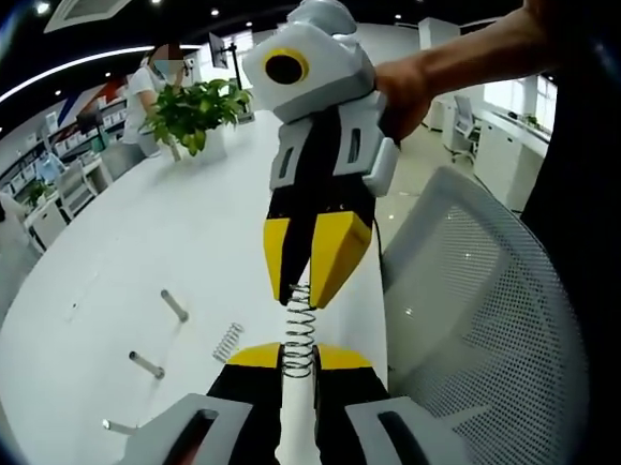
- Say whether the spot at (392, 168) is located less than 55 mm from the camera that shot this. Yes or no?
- No
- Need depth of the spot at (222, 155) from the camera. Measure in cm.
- 76.1 cm
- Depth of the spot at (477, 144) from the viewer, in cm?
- 217.1 cm
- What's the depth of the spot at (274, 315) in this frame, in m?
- 0.263 m
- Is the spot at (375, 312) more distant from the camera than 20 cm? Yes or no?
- Yes
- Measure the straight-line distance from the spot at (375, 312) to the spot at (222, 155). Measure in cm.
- 75.1 cm
